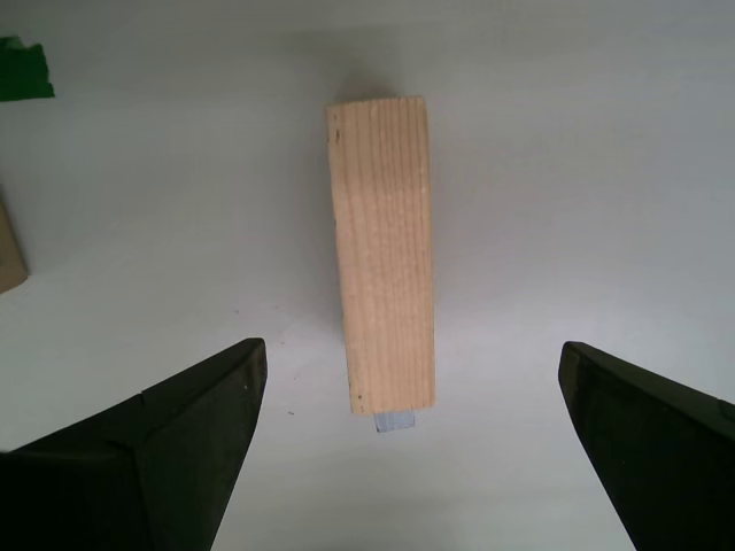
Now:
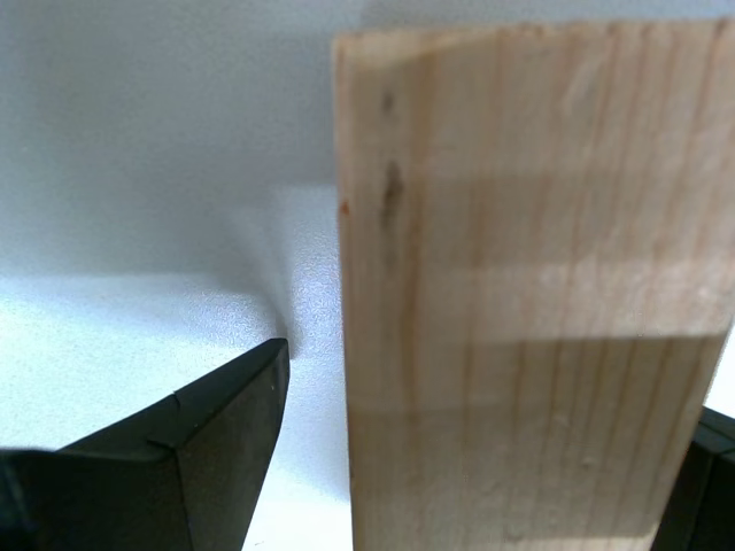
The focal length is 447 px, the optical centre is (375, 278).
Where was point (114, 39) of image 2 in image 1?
[246, 112]
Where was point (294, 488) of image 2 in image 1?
[320, 337]
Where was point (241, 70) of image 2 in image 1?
[295, 121]
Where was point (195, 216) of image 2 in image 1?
[274, 183]
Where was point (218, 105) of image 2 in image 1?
[286, 135]
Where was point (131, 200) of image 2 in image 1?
[247, 177]
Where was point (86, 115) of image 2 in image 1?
[232, 142]
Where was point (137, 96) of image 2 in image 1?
[253, 133]
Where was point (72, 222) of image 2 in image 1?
[221, 188]
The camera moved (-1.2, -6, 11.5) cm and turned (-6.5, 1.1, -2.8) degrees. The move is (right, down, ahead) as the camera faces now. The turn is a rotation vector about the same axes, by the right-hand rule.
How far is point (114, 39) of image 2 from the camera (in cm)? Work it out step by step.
Same point in image 1: (246, 112)
Lens distortion: small
Corrected for the turn = (246, 112) rotated by (6.5, -1.1, 2.8) degrees = (240, 43)
Shift in x = 240 - 114 = 126 px
Pixels from centre = 240 - 375 = -135 px
Depth = (focal length * move right - pixels from centre * move ahead) / shift = (447 * (-1.2) - (-135) * 11.5) / 126 = (-536.4 - (-1552.5)) / 126 = 1016.1 / 126 = 8.1 cm
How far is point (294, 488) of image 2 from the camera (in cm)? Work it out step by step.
Same point in image 1: (320, 337)
Lens distortion: small
Corrected for the turn = (320, 337) rotated by (6.5, -1.1, 2.8) degrees = (310, 283)
Shift in y = 283 - 488 = -205 px
Pixels from centre = 283 - 278 = 5 px
Depth = (focal length * move down - pixels from centre * move ahead) / shift = (447 * (-6) - 5 * 11.5) / (-205) = (-2682 - 57.5) / (-205) = -2739.5 / (-205) = 13.4 cm
